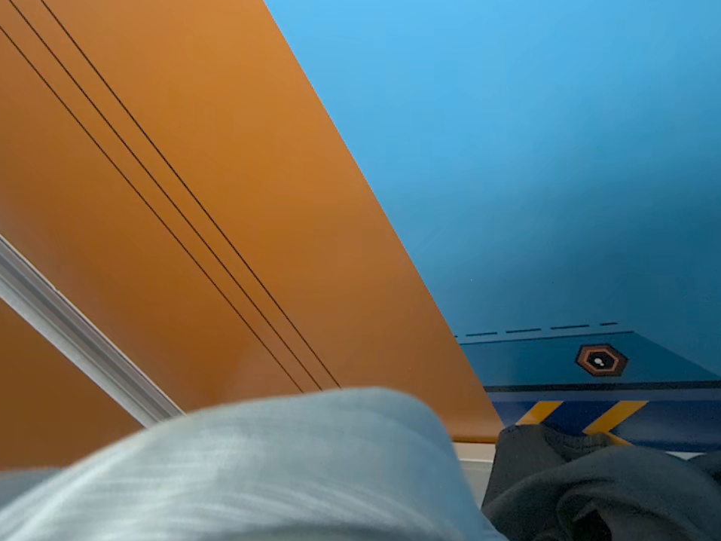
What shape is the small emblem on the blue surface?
The emblem is a hexagon.
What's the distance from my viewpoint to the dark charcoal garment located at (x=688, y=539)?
approx. 22.8 cm
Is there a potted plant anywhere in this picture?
No, there is no potted plant in view.
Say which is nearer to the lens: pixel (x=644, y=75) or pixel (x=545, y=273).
pixel (x=644, y=75)
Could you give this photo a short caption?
Fabric against a bold orange and blue panel
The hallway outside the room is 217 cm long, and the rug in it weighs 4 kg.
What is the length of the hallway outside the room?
217 cm
